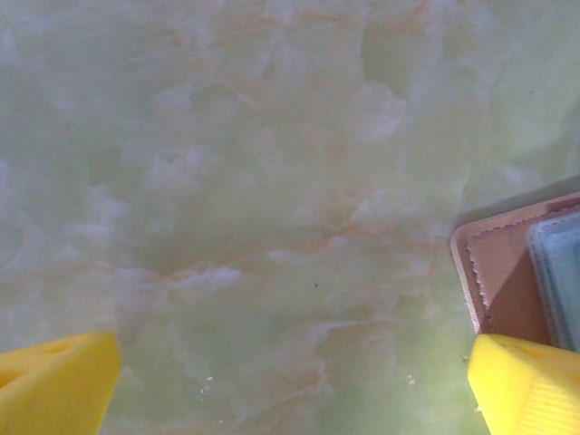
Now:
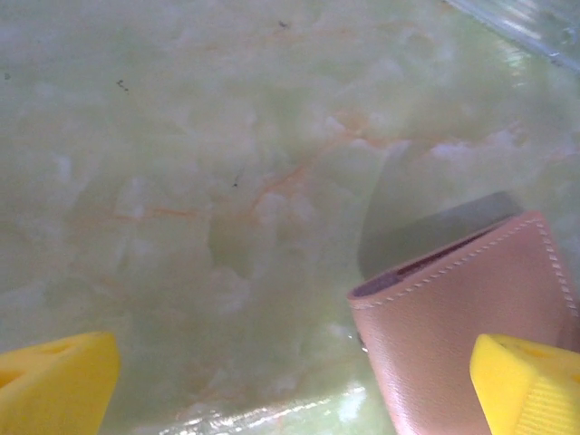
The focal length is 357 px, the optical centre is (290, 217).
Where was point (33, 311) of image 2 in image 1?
[180, 114]
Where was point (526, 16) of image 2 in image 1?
out of view
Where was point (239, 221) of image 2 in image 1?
[399, 30]
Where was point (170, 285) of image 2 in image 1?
[317, 99]
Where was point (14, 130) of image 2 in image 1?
out of view
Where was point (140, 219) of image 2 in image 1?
[288, 24]
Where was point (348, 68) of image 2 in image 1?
out of view
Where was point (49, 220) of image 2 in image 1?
[199, 21]
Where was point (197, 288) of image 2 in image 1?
[345, 105]
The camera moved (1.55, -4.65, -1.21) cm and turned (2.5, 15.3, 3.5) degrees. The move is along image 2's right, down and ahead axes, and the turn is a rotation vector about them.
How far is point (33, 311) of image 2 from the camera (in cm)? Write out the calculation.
In image 1: (180, 114)
Lens distortion: small
Corrected for the turn = (180, 114) rotated by (-2.5, -15.3, -3.5) degrees = (59, 129)
Parallax in y = 129 - 311 = -182 px
Pixels from centre = 129 - 217 = -88 px
Depth = (focal length · move down - pixels from centre · move ahead) / parallax = (357 · (-4.65) - (-88) · (-1.21)) / (-182) = (-1660.05 - 106.48) / (-182) = -1766.53 / (-182) = 9.7 cm
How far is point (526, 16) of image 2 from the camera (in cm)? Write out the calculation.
In image 1: out of view, so can't triangulate
Depth by eye ≈ 13.5 cm
